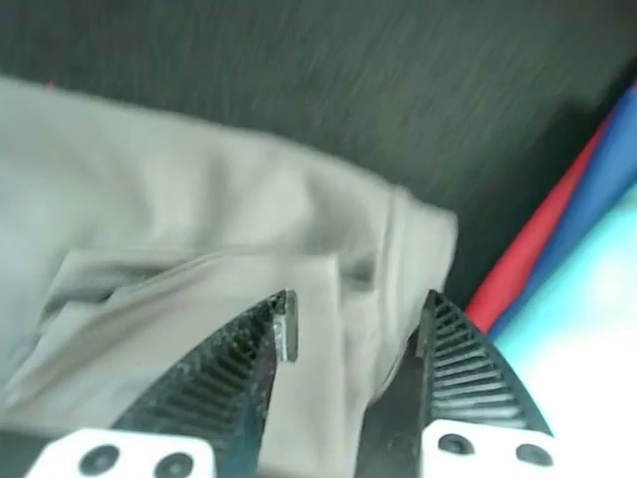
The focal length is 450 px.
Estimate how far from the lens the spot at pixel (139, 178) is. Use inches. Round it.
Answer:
approximately 7 in
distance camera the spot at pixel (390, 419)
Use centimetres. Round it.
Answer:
approximately 19 cm
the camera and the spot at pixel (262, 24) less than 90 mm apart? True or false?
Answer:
false
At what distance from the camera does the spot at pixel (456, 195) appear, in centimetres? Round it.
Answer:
approximately 19 cm
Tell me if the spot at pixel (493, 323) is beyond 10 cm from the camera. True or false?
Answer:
true
